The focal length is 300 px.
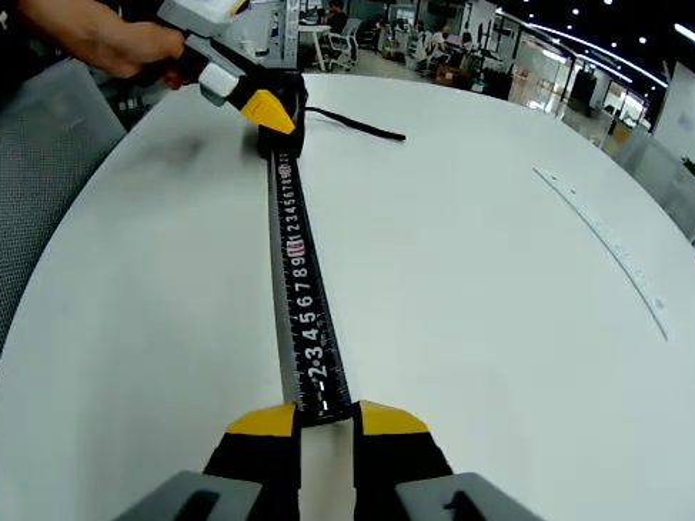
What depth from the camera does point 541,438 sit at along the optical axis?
0.404 feet

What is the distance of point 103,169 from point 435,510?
1.352ft

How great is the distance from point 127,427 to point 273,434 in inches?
3.79

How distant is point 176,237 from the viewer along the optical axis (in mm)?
198

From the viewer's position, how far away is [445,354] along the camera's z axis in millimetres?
160

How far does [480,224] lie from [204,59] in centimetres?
28.1

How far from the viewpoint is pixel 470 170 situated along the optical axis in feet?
1.061

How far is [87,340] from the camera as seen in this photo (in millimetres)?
129

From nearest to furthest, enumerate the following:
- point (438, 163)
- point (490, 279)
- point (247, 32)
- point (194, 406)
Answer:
1. point (194, 406)
2. point (490, 279)
3. point (438, 163)
4. point (247, 32)

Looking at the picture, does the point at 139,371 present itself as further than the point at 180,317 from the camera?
No

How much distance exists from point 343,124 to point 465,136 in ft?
0.624

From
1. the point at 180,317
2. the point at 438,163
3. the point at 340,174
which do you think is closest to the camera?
the point at 180,317

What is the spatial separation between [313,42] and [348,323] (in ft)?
14.366

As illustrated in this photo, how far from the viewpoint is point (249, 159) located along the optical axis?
0.933 feet

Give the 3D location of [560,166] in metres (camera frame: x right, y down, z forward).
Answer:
(0.373, -0.163, 0.413)

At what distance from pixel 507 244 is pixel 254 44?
4.078ft

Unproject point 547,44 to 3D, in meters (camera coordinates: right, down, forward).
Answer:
(3.798, -3.985, 3.592)

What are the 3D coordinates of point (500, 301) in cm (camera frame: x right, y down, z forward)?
(10.7, 2.9, 19.0)

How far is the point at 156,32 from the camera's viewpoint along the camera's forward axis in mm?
163

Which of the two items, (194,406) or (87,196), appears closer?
(194,406)

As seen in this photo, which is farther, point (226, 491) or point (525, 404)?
point (525, 404)

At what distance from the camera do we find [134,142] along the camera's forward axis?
1.021ft

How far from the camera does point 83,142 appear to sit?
10.15 inches
